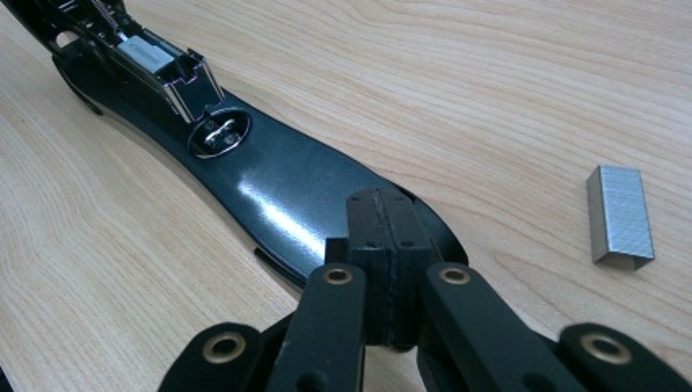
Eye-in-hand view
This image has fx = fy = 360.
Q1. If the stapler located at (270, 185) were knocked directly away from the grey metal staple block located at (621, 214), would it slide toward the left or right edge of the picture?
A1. left

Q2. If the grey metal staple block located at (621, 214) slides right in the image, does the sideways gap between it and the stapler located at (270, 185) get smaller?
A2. no

